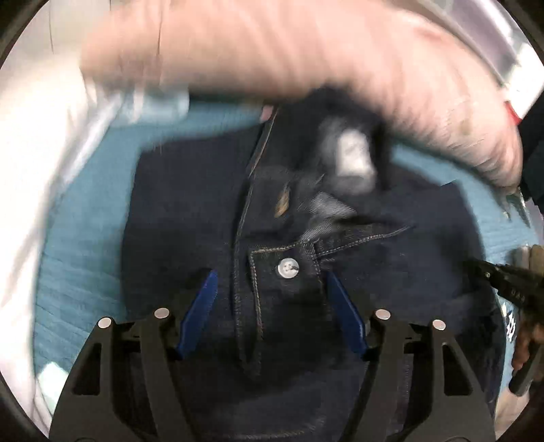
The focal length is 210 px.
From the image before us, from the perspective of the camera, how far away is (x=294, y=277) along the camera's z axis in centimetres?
13.4

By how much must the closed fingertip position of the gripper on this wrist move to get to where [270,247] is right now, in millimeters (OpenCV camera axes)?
(-1, -16, 9)

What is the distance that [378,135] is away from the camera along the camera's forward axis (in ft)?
0.716

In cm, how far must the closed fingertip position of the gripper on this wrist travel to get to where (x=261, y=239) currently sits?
2.5

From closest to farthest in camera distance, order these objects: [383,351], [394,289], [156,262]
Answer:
[383,351], [156,262], [394,289]

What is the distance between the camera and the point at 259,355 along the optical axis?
0.353 feet

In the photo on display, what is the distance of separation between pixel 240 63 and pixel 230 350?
0.265 meters

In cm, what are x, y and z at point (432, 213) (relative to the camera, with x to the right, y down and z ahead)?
(19.6, -0.8, 19.9)

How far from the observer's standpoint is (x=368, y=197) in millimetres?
171

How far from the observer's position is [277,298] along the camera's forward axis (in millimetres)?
127

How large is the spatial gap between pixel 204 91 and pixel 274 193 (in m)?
0.185

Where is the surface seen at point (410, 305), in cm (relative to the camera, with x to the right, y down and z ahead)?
(12.1, 7.6, 14.2)

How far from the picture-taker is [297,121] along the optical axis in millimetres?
194

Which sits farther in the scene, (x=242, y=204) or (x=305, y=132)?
(x=305, y=132)

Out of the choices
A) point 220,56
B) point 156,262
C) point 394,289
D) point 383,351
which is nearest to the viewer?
point 383,351

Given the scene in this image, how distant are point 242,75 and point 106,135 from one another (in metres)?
0.192

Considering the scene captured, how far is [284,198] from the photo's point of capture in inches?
6.06

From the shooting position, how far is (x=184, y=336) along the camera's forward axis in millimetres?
62

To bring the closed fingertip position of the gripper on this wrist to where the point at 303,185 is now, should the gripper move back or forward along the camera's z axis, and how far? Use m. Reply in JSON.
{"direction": "forward", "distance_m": 0.030}

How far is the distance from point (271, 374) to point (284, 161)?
0.168 metres

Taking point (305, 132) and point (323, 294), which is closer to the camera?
point (323, 294)

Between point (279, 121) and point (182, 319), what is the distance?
0.193 meters

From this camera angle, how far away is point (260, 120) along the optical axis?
0.784 ft

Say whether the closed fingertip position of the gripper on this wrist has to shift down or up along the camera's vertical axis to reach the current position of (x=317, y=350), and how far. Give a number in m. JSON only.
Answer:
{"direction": "down", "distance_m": 0.050}

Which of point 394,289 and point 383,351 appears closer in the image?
point 383,351

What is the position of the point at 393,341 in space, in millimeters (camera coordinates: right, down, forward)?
(42, 43, 55)

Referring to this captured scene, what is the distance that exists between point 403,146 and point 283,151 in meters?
0.240
